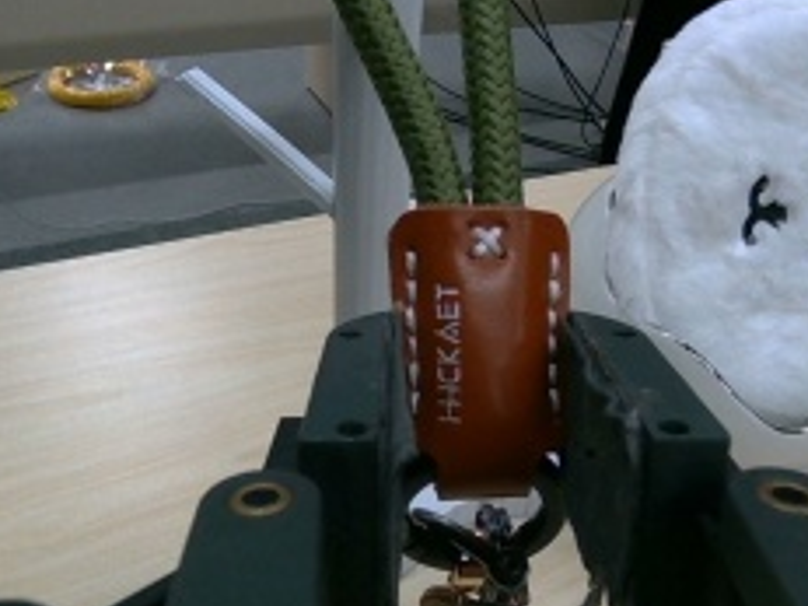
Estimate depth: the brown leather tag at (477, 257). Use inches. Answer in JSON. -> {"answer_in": 3}
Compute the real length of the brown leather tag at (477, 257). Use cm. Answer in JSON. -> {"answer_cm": 3}
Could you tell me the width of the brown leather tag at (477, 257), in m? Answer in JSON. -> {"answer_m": 0.02}
